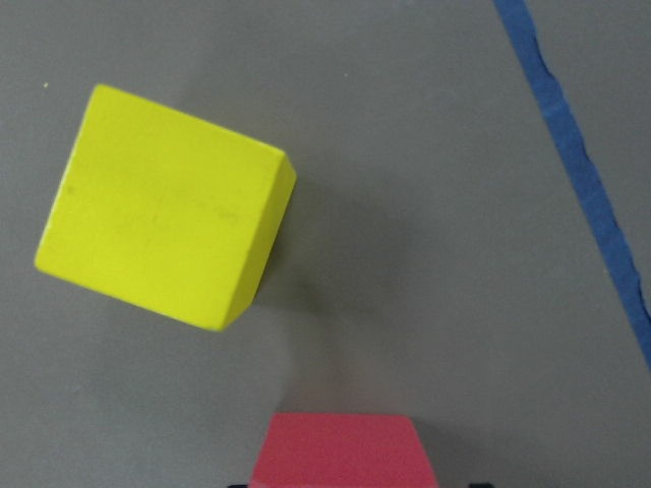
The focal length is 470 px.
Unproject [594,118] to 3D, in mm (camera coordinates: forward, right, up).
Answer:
(167, 95, 45)

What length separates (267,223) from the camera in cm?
13.3

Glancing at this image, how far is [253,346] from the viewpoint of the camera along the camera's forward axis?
0.170 metres

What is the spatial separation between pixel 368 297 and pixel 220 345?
2.22 inches

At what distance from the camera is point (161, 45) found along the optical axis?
16.7cm

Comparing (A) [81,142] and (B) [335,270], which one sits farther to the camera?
(B) [335,270]

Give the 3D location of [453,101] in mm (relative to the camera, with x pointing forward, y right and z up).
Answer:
(167, 45, 51)

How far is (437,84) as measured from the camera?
16.6cm

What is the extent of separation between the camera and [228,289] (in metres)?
0.121

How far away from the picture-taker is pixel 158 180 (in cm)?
12.0

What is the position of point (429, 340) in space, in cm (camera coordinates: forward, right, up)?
(17.0, 3.7, -3.4)

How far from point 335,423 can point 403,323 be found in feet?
0.137

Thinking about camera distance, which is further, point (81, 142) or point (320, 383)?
point (320, 383)

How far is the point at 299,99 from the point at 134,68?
5.9cm

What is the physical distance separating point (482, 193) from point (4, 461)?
0.655 feet

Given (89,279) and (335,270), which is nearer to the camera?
(89,279)

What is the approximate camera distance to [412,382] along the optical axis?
17.0 cm

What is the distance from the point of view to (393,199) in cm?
16.8

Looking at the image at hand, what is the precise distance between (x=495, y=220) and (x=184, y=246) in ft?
0.354

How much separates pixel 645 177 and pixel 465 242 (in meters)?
0.068

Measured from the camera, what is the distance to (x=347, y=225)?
0.553 feet
